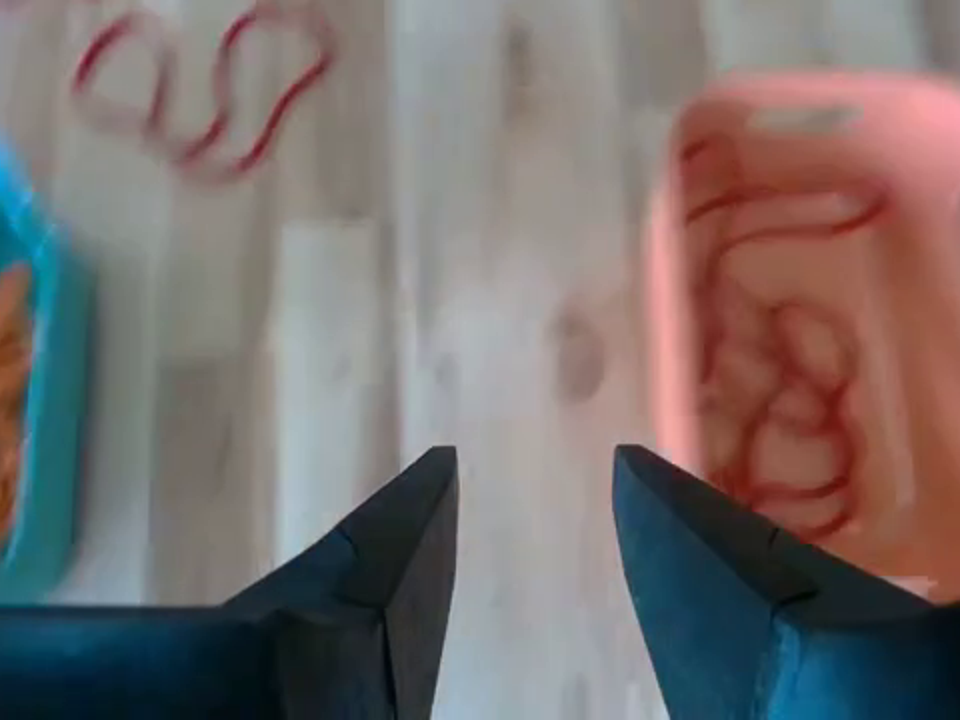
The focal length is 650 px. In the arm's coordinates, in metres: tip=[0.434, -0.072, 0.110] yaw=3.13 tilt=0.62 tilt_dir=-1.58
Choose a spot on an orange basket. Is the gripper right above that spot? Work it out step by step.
Orange basket: pixel (829, 393)
Where the gripper would land: (516, 514)
Gap right in the picture ≈ 0.112 m
Gap up in the picture ≈ 0.041 m
Picture right, in the arm's axes = (cos(yaw), sin(yaw)) = (cos(3.13), sin(3.13)) = (-1.000, 0.012)
Picture up, in the arm's axes = (-sin(yaw), cos(yaw)) = (-0.012, -1.000)
Move = gap right × picture right + gap up × picture up = 0.112 × (-1.000, 0.012) + 0.041 × (-0.012, -1.000) = (-0.112, -0.040) m
Target = tip + move = (0.434, -0.072) + (-0.112, -0.040) = (0.322, -0.112) m
Distance to move = √((-0.112)² + (-0.040)²) = 0.119 m
Lined up (within 0.02 m)? 0.119 ≥ 0.02, so no
